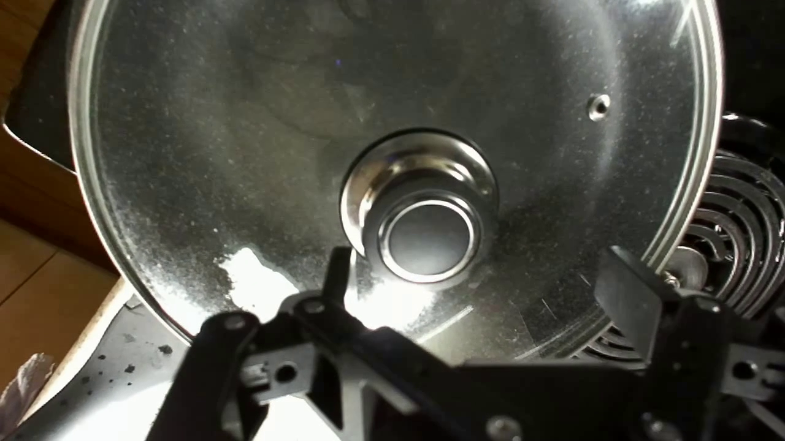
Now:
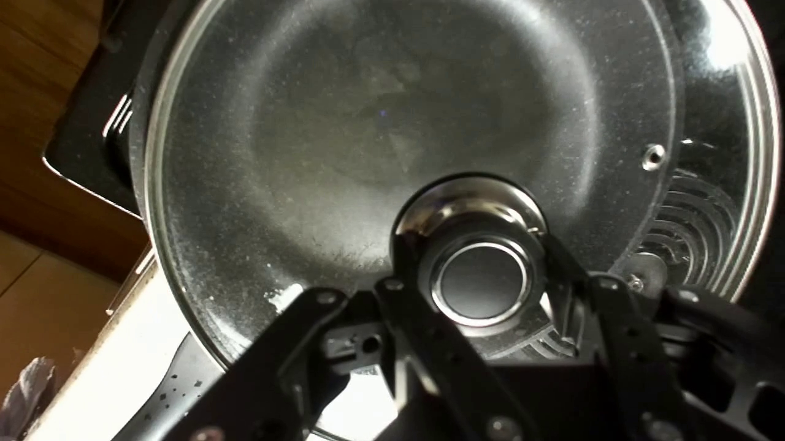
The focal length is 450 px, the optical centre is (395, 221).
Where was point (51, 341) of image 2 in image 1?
[61, 340]
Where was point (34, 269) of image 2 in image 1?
[48, 267]
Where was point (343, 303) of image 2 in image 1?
on the gripper
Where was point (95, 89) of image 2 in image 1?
[56, 44]
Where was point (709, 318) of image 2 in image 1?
on the gripper
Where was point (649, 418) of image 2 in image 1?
on the gripper
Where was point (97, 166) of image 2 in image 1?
[61, 132]
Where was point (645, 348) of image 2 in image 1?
on the gripper
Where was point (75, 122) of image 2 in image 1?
[36, 82]
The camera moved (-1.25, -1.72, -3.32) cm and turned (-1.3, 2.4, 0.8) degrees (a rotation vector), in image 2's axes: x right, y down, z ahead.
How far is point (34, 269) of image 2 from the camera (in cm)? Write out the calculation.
Same point in image 1: (48, 267)
Lens distortion: small
Without the rotation = (48, 267) rotated by (1.3, -2.4, -0.8) degrees = (18, 263)
Shift in x = 18 − 34 = -16 px
Pixels from centre = 18 − 395 = -377 px
Depth = (focal length × move right − pixels from centre × move ahead) ÷ shift = (450 × (-1.25) − (-377) × (-3.32)) ÷ (-16) = (-562.5 − 1251.64) ÷ (-16) = -1814.14 ÷ (-16) = 113.4 cm
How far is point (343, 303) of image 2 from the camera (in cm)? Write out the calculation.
Same point in image 1: it moves with the camera, so can't triangulate
Depth by eye ≈ 11.7 cm
